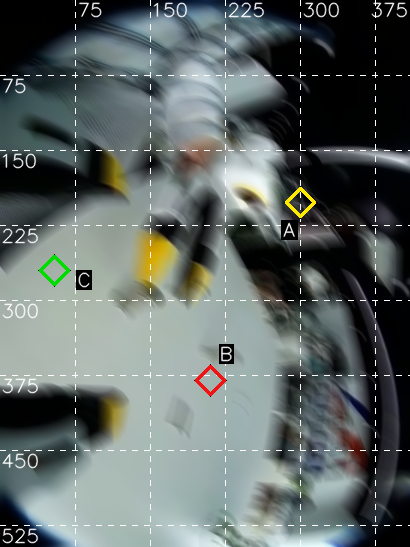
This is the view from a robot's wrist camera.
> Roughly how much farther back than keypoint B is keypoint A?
157.3 inches.
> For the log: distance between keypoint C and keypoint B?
13.4 inches.
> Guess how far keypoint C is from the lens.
6.1 inches.
